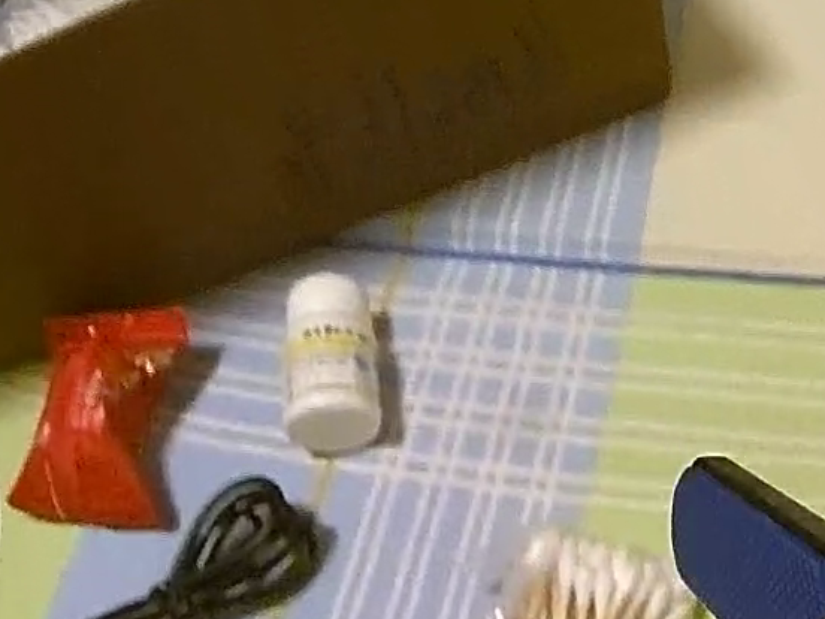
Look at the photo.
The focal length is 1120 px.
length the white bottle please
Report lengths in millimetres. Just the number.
53

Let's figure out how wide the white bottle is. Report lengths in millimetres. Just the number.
26

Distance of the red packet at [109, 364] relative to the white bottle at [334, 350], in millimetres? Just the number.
71

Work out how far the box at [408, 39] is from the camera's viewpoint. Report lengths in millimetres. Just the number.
311

